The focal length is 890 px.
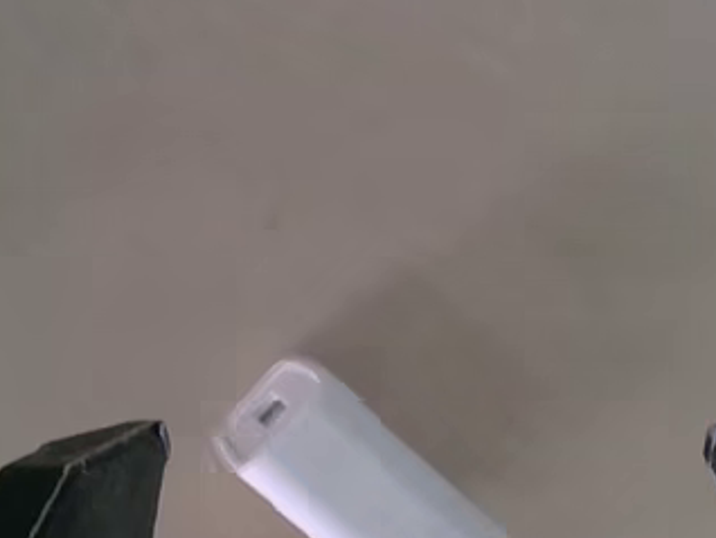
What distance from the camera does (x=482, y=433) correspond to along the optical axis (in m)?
0.178

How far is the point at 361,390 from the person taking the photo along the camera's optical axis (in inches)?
6.79

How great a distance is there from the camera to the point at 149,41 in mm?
157

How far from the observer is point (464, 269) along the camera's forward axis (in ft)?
0.591

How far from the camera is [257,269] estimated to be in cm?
16.6

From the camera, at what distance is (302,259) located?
169mm

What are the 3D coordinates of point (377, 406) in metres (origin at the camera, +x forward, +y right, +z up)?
(0.173, 0.004, -0.027)

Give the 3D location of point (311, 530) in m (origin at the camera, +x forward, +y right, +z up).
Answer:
(0.153, -0.008, -0.046)

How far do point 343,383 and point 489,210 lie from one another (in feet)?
0.151

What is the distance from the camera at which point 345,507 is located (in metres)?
0.153

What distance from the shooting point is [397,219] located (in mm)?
176

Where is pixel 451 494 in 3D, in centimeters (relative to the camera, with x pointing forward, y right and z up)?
(16.7, 1.8, -4.3)

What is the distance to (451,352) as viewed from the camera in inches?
7.03
